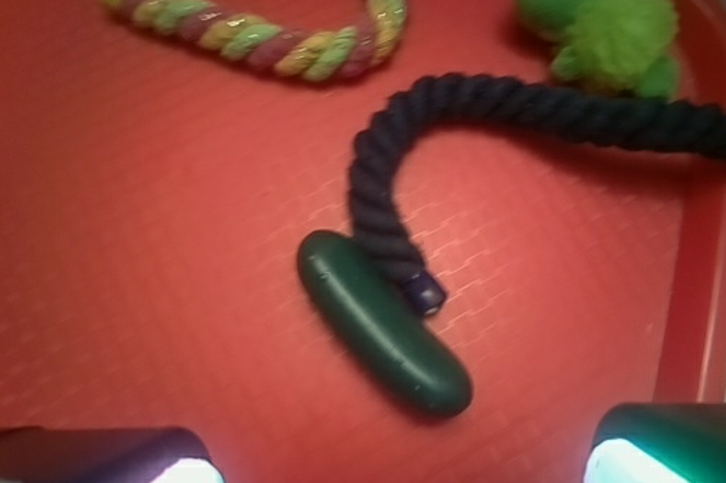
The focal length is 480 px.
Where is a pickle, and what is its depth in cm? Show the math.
Location: (384, 322)
Endpoints: (304, 241), (455, 414)
Size in the image = sqrt((455 - 304)**2 + (414 - 241)**2) = 230 px
True size ~ 7.4 cm
Distance = focal length * true size / size in the image = 480 * 7.4 / 230 = 15.4 cm
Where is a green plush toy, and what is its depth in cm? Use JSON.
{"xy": [601, 20], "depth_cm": 16.4}
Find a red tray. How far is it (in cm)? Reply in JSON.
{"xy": [121, 256], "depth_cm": 17.0}
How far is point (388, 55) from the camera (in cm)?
18.5
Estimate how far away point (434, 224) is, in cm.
17.7
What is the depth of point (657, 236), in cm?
18.0
